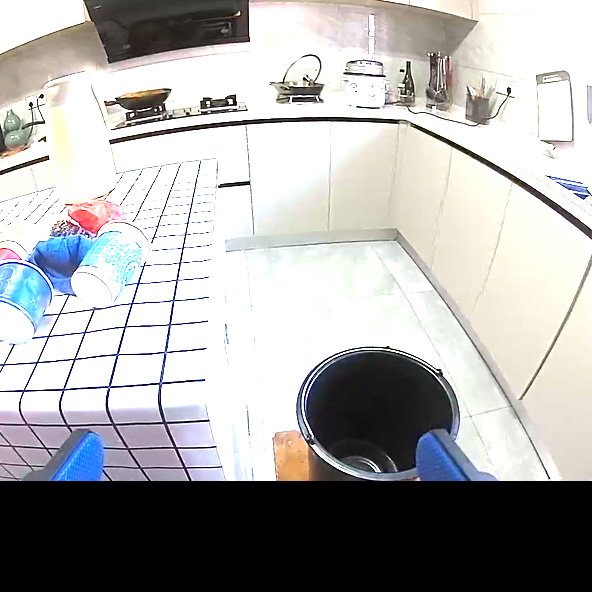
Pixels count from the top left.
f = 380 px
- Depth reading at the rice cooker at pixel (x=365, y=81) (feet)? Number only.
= 6.2
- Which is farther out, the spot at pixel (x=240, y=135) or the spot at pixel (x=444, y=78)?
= spot at pixel (x=444, y=78)
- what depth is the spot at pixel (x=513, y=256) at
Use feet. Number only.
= 4.0
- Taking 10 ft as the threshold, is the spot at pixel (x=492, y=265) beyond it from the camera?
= No
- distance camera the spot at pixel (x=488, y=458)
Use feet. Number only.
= 3.3
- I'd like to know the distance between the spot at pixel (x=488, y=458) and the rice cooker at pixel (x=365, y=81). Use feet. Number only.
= 6.1
